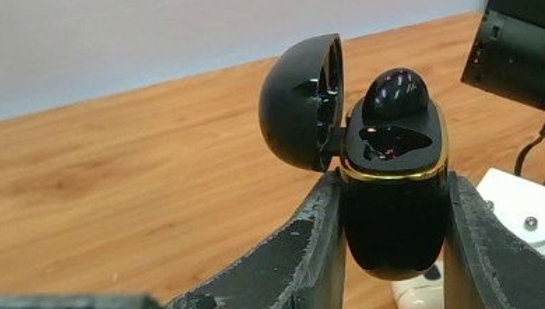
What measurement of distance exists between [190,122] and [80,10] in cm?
17.0

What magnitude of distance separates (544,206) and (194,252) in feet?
1.002

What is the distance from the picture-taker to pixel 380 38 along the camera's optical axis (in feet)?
2.807

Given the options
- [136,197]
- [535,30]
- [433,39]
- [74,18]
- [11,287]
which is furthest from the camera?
[433,39]

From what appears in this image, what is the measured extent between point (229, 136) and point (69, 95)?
0.206 metres

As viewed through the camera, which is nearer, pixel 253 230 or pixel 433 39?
pixel 253 230

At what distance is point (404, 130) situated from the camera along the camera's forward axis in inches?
4.81

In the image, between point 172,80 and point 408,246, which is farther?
point 172,80

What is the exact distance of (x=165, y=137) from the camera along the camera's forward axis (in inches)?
25.19

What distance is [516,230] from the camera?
23.7 centimetres

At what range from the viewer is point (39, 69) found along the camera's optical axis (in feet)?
2.298

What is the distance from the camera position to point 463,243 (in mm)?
98

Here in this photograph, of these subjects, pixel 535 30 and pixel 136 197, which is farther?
pixel 136 197

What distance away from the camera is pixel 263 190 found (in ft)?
1.805

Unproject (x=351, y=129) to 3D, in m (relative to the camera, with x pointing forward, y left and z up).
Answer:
(0.123, -0.016, 0.005)

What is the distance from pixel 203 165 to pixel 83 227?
118mm

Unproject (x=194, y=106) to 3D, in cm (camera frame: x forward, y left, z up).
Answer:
(69.4, 8.1, 5.3)

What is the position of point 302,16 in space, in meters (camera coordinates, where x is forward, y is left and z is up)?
(0.822, -0.042, 0.188)

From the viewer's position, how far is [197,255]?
48.6 centimetres

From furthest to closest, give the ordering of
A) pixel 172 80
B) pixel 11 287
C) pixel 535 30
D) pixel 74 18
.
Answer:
pixel 172 80, pixel 74 18, pixel 11 287, pixel 535 30

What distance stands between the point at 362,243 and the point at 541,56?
0.237 m

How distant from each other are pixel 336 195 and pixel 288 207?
0.410 m

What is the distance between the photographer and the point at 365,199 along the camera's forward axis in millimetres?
117
